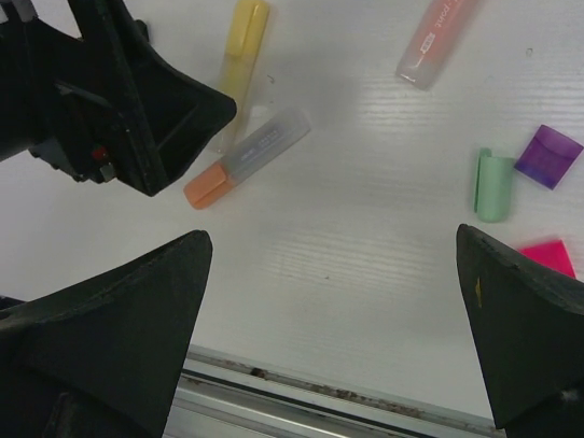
Q1. Which one is less far from the gripper tips: the green cap seen at (491, 196) or the yellow highlighter seen at (250, 18)?
A1. the green cap

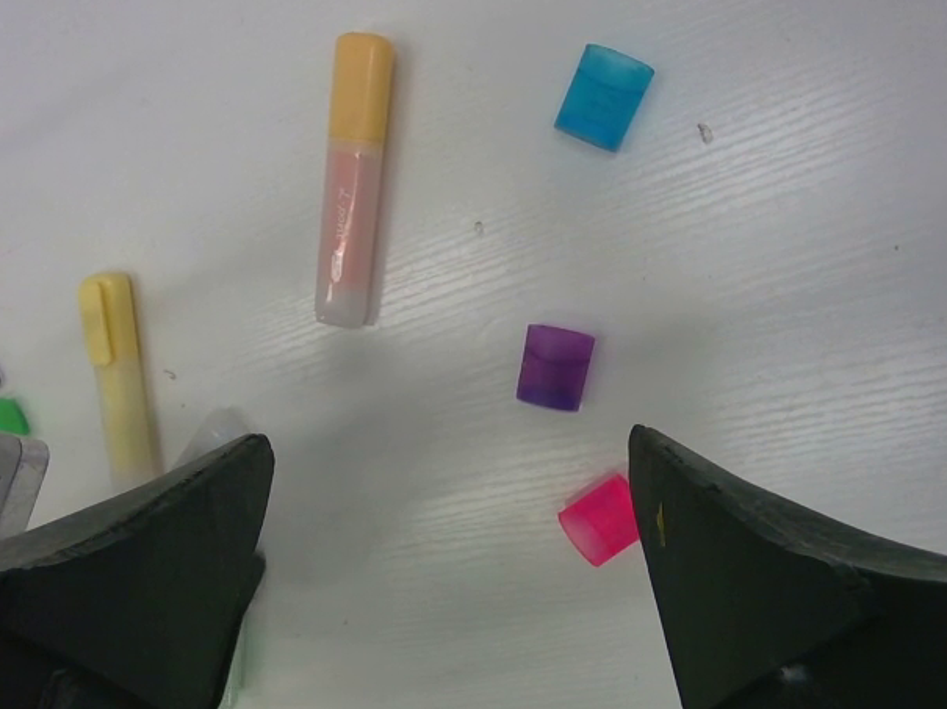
Q2. Which one is less far from the gripper tips: the purple cap seen at (558, 354) or the green cap seen at (2, 415)?
A2. the purple cap

